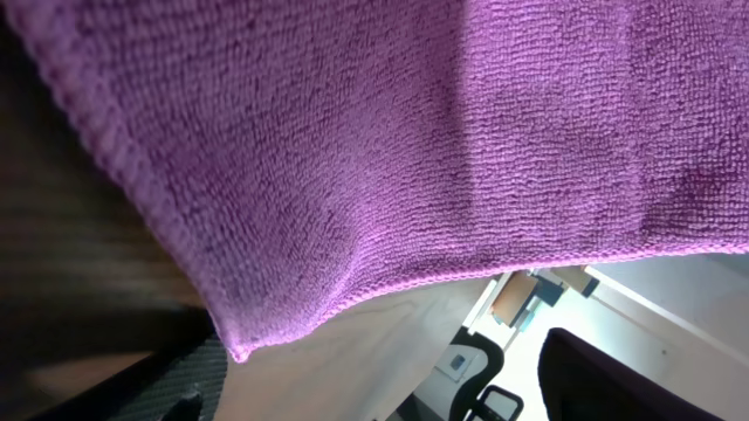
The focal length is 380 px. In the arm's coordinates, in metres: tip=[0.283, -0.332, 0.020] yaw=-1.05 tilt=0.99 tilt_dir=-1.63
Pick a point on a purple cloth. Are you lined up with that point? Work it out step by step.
Purple cloth: at (523, 142)
Going straight down, the gripper lands at: (310, 294)
Offset right in the picture ≈ 0.066 m
Offset up in the picture ≈ 0.021 m
Picture right, in the arm's axes = (cos(yaw), sin(yaw)) = (cos(-1.05), sin(-1.05)) = (0.498, -0.867)
Picture up, in the arm's axes = (-sin(yaw), cos(yaw)) = (0.867, 0.498)
Move = offset right × picture right + offset up × picture up = 0.066 × (0.498, -0.867) + 0.021 × (0.867, 0.498) = (0.051, -0.047) m
New position = tip + move = (0.283, -0.332) + (0.051, -0.047) = (0.334, -0.379) m
Length of the move = √(0.051² + (-0.047)²) = 0.069 m
Lined up (within 0.02 m)? 0.069 ≥ 0.02, so no
